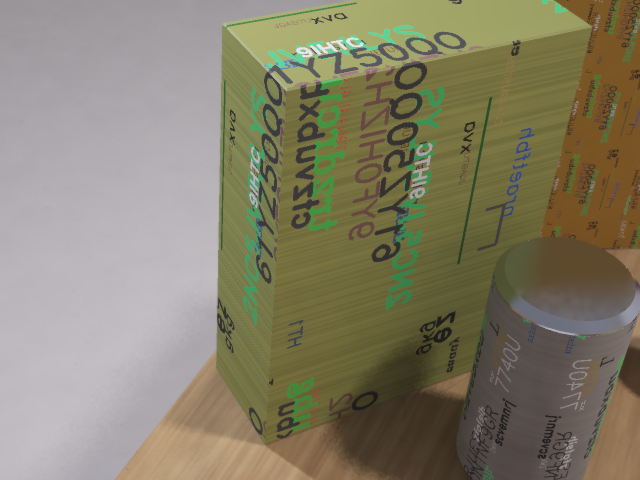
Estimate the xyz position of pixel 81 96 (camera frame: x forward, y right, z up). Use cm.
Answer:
(218.2, -48.3, 29.1)

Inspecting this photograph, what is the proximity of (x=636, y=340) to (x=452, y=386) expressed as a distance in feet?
0.400

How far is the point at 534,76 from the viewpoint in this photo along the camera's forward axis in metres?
0.484

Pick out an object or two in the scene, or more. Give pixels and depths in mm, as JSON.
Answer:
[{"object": "box", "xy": [378, 191], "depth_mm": 479}]

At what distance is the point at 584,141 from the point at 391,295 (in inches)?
7.49

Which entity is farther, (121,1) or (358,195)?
(121,1)

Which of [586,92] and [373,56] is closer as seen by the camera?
[373,56]

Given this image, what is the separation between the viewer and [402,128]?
1.519ft

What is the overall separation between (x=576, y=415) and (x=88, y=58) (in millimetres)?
1975

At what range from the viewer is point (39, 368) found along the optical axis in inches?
62.14

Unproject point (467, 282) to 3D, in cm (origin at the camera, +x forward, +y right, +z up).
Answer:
(55.0, 7.5, -2.2)

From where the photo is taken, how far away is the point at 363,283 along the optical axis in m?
0.510

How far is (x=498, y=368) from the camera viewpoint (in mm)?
487

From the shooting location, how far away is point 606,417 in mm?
580

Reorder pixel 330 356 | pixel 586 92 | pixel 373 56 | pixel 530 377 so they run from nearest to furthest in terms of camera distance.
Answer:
1. pixel 373 56
2. pixel 530 377
3. pixel 330 356
4. pixel 586 92

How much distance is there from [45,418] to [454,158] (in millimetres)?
1143

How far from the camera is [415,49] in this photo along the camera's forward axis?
1.487ft

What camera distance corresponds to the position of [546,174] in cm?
53.0
